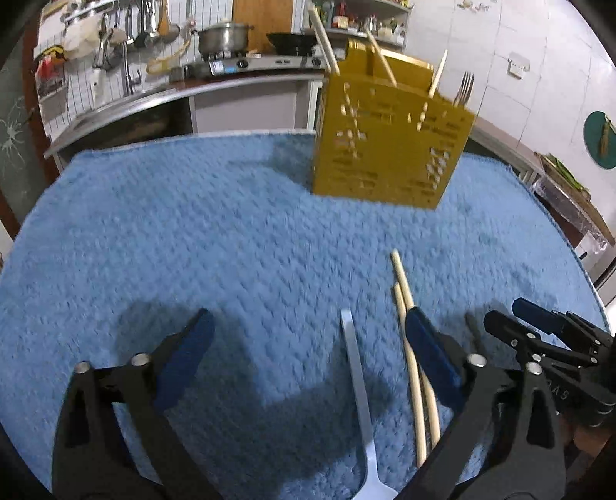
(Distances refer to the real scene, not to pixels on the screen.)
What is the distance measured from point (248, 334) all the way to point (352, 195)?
0.575ft

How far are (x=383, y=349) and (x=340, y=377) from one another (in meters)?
0.036

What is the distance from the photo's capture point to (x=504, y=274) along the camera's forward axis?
0.659 ft

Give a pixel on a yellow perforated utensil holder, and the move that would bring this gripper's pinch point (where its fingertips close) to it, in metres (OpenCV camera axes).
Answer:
(389, 142), offset (0.077, -0.132, 0.070)

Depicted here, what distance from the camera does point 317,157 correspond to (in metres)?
0.220

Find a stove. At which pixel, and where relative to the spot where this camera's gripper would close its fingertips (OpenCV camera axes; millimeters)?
(266, 64), offset (-186, -854, 702)

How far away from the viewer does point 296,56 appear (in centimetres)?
89.4

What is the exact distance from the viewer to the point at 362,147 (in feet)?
0.677

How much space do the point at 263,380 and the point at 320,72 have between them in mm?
1317

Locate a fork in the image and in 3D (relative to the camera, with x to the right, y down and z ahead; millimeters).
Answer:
[464,89], at (171, -171, 174)

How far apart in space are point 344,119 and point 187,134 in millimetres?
911

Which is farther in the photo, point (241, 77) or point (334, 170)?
point (241, 77)

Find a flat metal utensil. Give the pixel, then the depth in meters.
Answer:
[355, 377], 0.127 meters

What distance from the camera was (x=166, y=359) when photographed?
0.218ft

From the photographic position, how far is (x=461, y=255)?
0.213 meters

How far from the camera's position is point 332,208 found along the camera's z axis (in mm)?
237

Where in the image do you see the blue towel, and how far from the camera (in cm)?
(192, 230), 19.8 cm

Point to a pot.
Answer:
(223, 37)

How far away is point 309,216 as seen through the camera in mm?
224

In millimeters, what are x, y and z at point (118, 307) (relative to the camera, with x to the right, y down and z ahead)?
(-148, 48, 138)

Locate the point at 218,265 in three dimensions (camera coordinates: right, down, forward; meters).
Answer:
(-0.070, 0.016, 0.177)

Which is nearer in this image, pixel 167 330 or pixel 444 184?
pixel 167 330

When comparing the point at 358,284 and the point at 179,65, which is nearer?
the point at 358,284
